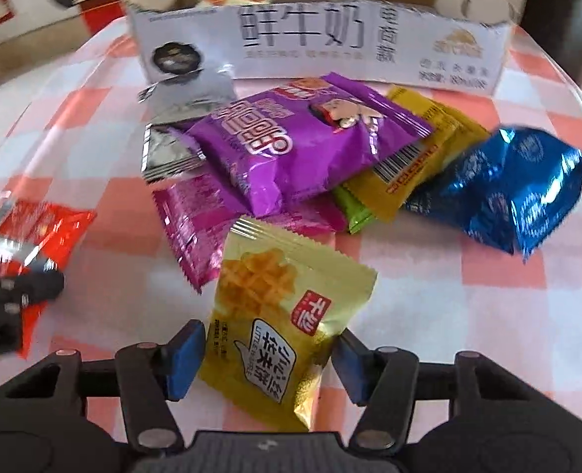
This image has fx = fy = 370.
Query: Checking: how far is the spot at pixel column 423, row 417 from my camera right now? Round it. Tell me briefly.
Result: In camera coordinates, the spot at pixel column 423, row 417 has a depth of 6 in.
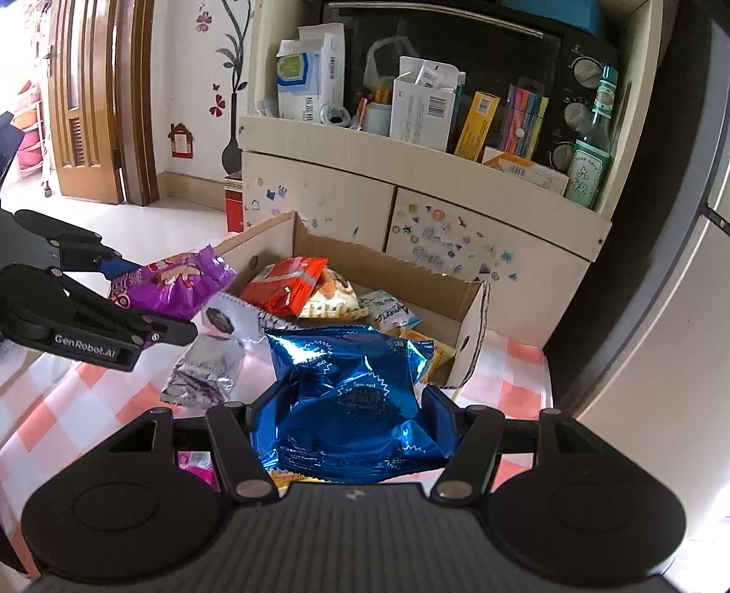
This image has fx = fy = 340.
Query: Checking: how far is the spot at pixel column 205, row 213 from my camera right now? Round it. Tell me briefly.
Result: In camera coordinates, the spot at pixel column 205, row 213 has a depth of 48 in.
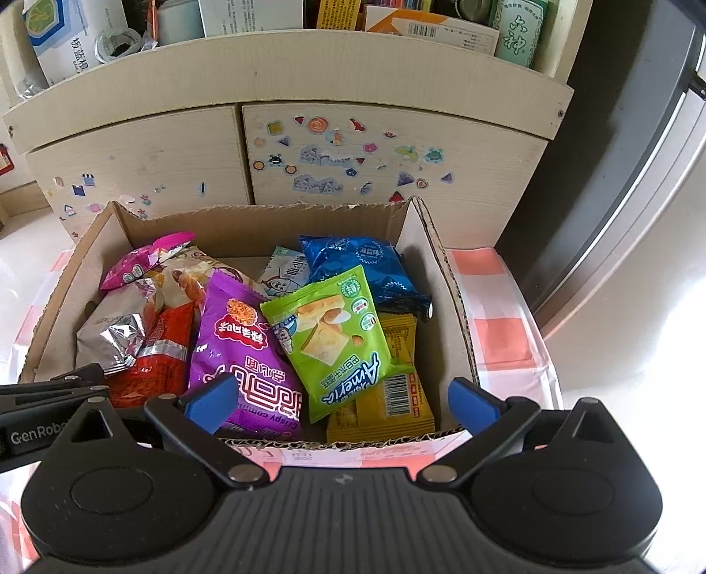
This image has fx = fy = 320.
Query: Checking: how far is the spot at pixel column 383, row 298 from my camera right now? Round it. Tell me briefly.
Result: In camera coordinates, the spot at pixel column 383, row 298 has a depth of 9 in.
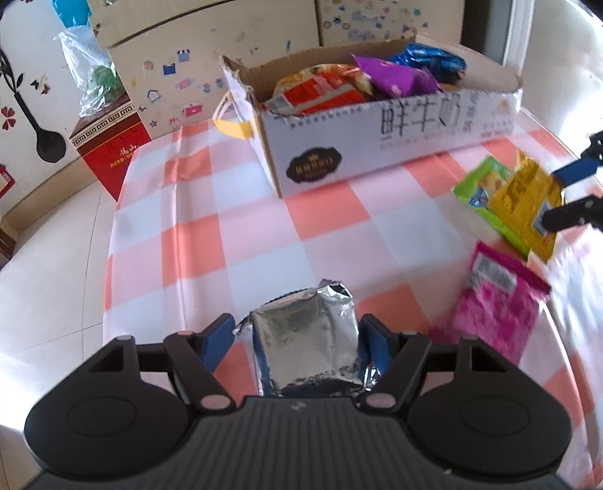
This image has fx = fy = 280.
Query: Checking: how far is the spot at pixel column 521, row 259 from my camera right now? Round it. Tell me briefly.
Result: In camera coordinates, the spot at pixel column 521, row 259 has a depth of 6 in.
